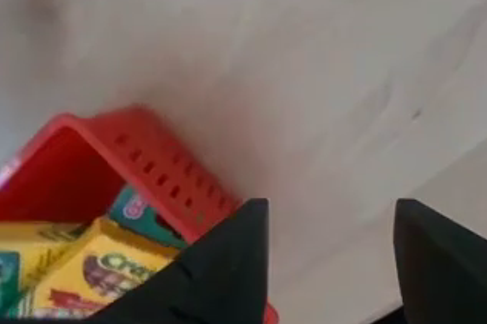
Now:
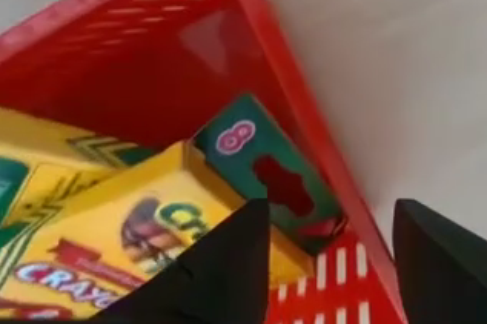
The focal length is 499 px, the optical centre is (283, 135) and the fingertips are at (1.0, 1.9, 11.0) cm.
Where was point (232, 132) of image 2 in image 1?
[132, 205]
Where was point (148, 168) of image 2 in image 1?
[86, 237]
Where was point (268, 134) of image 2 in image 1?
[152, 200]
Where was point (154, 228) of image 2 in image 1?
[103, 271]
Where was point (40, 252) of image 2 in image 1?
[43, 301]
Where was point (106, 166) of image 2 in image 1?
[64, 242]
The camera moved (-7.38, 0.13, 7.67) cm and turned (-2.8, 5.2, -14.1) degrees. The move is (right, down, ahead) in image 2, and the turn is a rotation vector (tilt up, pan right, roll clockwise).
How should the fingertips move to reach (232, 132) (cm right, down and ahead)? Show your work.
Match in image 1: (132, 205)
Lens distortion: small
Without the rotation = (132, 205) rotated by (2.8, -5.2, 14.1) degrees = (72, 137)
Disparity in x = 72 - 232 = -160 px
Pixels from centre = 72 - 283 = -211 px
Depth = (focal length * move right - pixels from centre * move ahead) / disparity = (499 * (-7.38) - (-211) * 7.67) / (-160) = (-3682.62 - (-1618.37)) / (-160) = -2064.25 / (-160) = 12.9 cm
Right of the camera = (x - centre x) * depth / focal length = (232 - 283) * 12.9 / 499 = -1.3 cm
Down from the camera = (y - centre y) * depth / focal length = (132 - 135) * 12.9 / 499 = -0.1 cm
From the fingertips = (right, down, depth) - fingertips = (-1.3, -0.1, 12.9) - (1.0, 1.9, 11.0) = (-2.3, -2.0, 1.9) cm
Between the fingers? no
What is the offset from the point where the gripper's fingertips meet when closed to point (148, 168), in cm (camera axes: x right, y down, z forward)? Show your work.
Match in image 1: (86, 237)
Lens distortion: small
Without the rotation = (86, 237) rotated by (2.8, -5.2, 14.1) degrees = (16, 157)
Disparity in x = 16 - 148 = -132 px
Pixels from centre = 16 - 283 = -267 px
Depth = (focal length * move right - pixels from centre * move ahead) / disparity = (499 * (-7.38) - (-267) * 7.67) / (-132) = (-3682.62 - (-2047.89)) / (-132) = -1634.73 / (-132) = 12.4 cm
Right of the camera = (x - centre x) * depth / focal length = (148 - 283) * 12.4 / 499 = -3.4 cm
Down from the camera = (y - centre y) * depth / focal length = (168 - 135) * 12.4 / 499 = 0.8 cm
From the fingertips = (right, down, depth) - fingertips = (-3.4, 0.8, 12.4) - (1.0, 1.9, 11.0) = (-4.4, -1.1, 1.4) cm
Between the fingers? no
